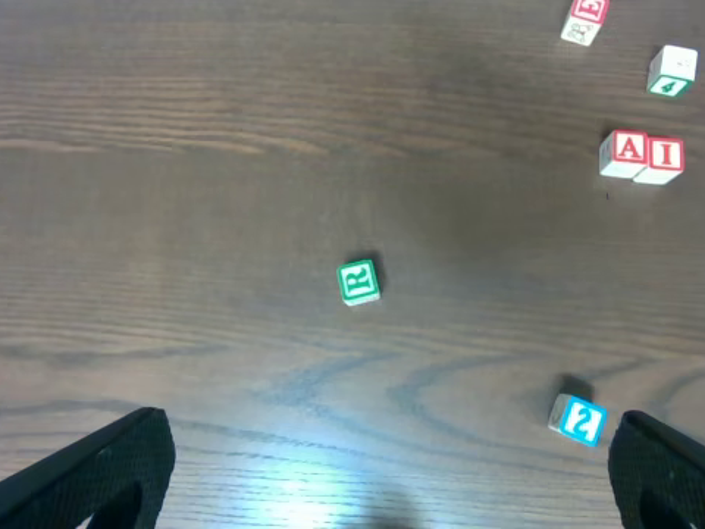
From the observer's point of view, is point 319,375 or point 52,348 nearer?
point 319,375

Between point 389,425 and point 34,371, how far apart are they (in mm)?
314

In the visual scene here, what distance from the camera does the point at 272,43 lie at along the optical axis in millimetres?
479

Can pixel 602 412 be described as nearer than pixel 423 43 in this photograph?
Yes

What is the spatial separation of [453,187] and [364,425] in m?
0.222

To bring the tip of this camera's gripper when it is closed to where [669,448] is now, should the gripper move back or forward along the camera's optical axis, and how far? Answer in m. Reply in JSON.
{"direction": "back", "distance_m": 0.022}

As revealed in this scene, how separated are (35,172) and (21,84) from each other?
0.099 meters

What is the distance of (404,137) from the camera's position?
0.444 meters

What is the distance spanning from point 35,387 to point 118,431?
0.428 m

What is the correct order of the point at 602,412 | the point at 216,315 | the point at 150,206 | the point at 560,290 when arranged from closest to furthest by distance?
the point at 602,412 < the point at 560,290 < the point at 216,315 < the point at 150,206

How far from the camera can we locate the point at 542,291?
402 millimetres

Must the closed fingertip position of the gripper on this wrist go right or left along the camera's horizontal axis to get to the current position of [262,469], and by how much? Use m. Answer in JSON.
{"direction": "left", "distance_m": 0.079}

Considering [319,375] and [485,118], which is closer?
[319,375]

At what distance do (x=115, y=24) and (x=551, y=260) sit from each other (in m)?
0.490

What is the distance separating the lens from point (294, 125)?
1.502 feet

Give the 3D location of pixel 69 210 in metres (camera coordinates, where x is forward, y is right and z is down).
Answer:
(0.463, -0.263, -0.050)

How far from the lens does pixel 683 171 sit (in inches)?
16.13

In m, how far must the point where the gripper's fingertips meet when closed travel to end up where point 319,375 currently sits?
0.320

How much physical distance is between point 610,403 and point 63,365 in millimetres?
469

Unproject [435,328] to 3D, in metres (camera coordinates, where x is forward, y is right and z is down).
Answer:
(0.406, 0.072, 0.055)

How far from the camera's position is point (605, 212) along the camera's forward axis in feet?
1.345

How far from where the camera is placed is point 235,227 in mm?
443

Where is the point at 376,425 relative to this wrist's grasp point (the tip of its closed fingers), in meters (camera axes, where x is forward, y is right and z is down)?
(0.300, 0.015, 0.100)

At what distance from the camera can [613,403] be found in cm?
37.8

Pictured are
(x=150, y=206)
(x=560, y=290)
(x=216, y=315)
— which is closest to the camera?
(x=560, y=290)

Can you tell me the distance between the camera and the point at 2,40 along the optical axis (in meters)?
0.511

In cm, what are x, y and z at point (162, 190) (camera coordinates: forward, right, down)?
(45.8, -17.6, -6.9)
